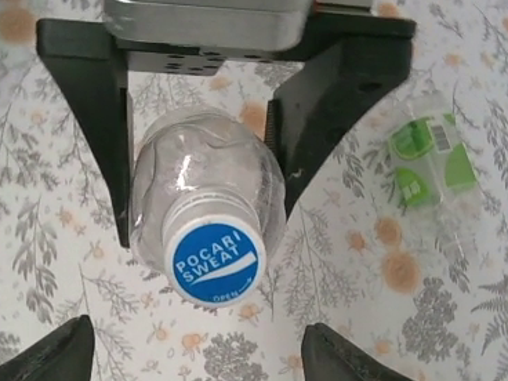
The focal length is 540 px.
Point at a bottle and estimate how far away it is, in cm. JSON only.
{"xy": [207, 210], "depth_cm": 15.4}
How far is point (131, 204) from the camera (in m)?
0.225
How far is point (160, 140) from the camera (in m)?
0.207
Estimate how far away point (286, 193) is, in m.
0.221
